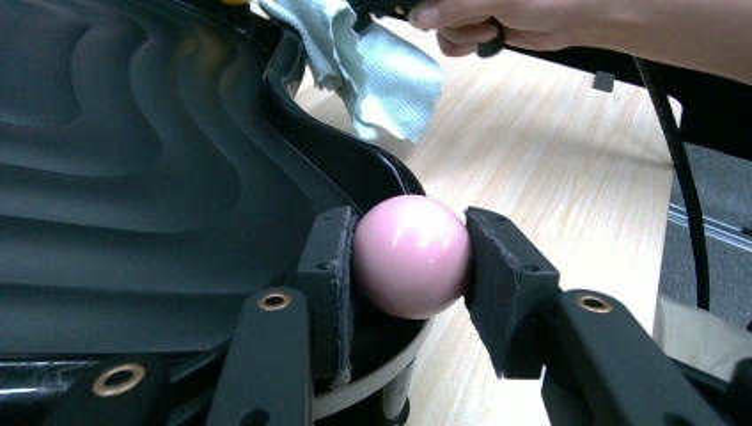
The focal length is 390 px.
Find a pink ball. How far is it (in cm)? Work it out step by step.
Position in the image: (410, 249)
Endpoints: (412, 196), (412, 318)
Apparent span = 318 - 196 = 122 px
True span ≈ 2.8 cm
Depth = focal length * true span / apparent span = 390 * 2.8 / 122 = 9.0 cm
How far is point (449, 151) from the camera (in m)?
0.35
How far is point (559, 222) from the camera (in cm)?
29.3
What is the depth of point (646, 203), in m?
0.31
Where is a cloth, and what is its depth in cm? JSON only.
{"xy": [380, 73], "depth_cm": 26.1}
